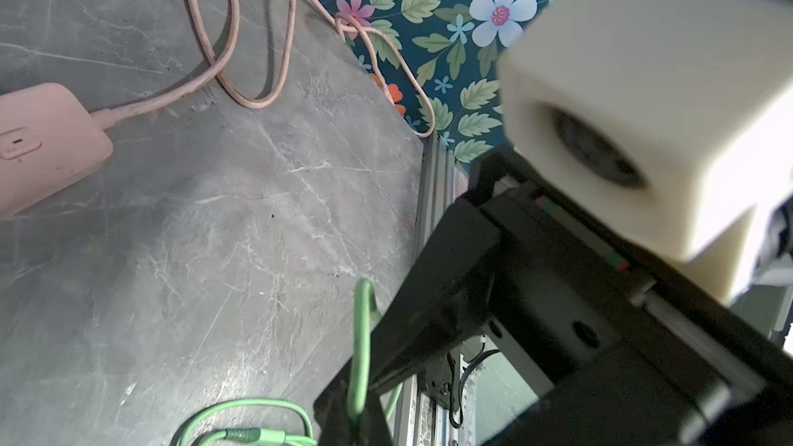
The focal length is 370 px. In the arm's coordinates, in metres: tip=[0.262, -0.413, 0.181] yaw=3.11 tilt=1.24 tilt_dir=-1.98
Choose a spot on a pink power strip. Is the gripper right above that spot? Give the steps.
Pink power strip: pixel (25, 162)
Spot straight below the gripper: (126, 441)
Error right in the image ≈ -0.091 m
Error up in the image ≈ 0.100 m
Image right, in the arm's axes = (cos(yaw), sin(yaw)) = (cos(3.11), sin(3.11)) = (-1.000, 0.032)
Image up, in the arm's axes = (-sin(yaw), cos(yaw)) = (-0.032, -1.000)
Move = error right × image right + error up × image up = -0.091 × (-1.000, 0.032) + 0.100 × (-0.032, -1.000) = (0.088, -0.103) m
Target = tip + move = (0.262, -0.413) + (0.088, -0.103) = (0.350, -0.516) m
Length of the move = √(0.088² + (-0.103)²) = 0.135 m
Lined up (within 0.02 m)? 0.135 ≥ 0.02, so no
